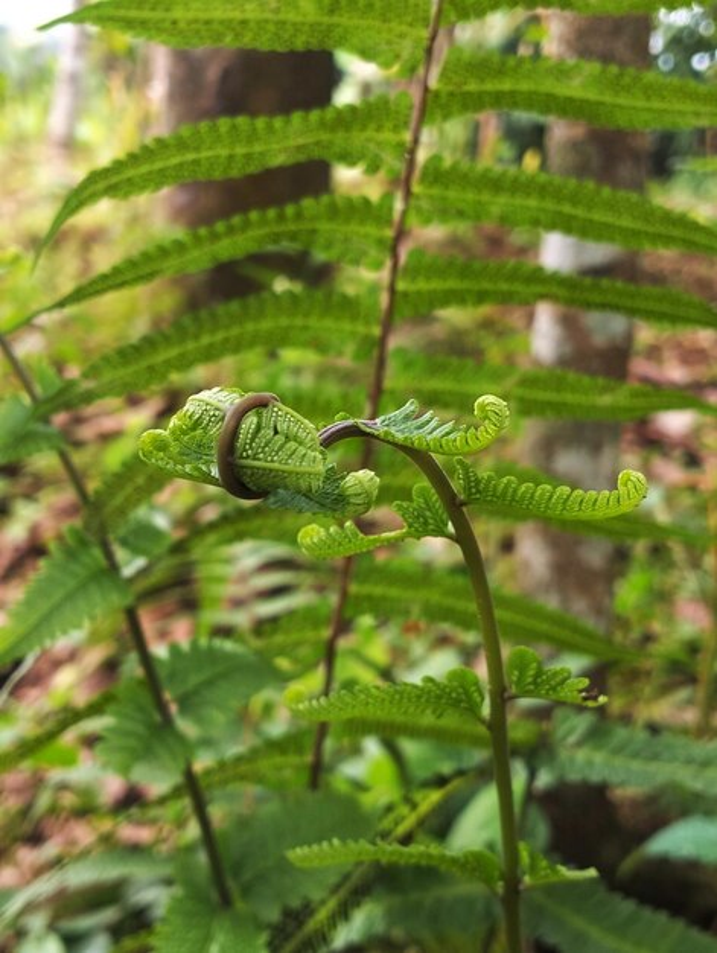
How far apart, point to point, are the point at (152, 174) and the fern leaflet at (247, 149)? [mm]
=> 29
How far apart, point to point, are the small plant at (433, 507) and the point at (329, 321)? [mm]
=> 164
How far apart, point to point, are the point at (532, 396) and the point at (352, 818)? [mm]
=> 156
Would you say the fern leaflet at (247, 149) is behind the small plant at (433, 507), depth-wise, from the camera's view? (Y/N)
=> Y
